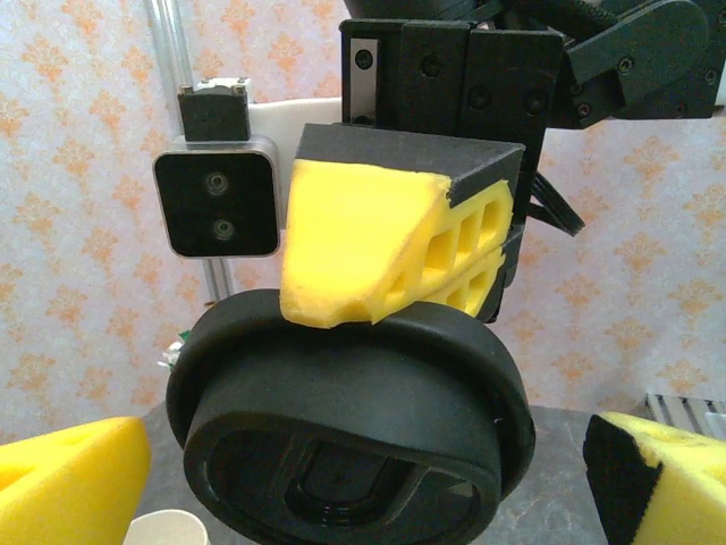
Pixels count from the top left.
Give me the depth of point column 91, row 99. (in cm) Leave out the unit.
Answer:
61.3
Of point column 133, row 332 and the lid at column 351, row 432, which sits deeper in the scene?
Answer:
point column 133, row 332
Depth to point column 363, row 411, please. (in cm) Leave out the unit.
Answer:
7.7
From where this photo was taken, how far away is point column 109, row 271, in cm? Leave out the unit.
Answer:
65.4
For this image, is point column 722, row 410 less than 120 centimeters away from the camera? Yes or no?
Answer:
Yes
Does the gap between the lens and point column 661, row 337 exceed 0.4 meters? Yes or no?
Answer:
Yes
